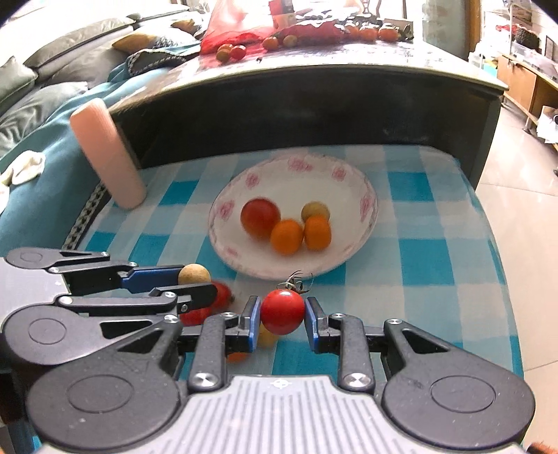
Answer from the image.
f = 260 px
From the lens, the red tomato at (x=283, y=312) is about 0.127 metres away.
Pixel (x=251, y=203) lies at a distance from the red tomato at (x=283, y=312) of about 0.156 metres.
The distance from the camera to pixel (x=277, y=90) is 0.301 metres.
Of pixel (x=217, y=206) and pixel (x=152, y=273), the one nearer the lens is pixel (x=152, y=273).
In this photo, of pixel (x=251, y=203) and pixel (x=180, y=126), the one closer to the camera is pixel (x=251, y=203).
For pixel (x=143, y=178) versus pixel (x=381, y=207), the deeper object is pixel (x=143, y=178).
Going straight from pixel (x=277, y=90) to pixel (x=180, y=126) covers 0.170 metres.
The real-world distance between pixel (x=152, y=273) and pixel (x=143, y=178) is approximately 0.345 metres.
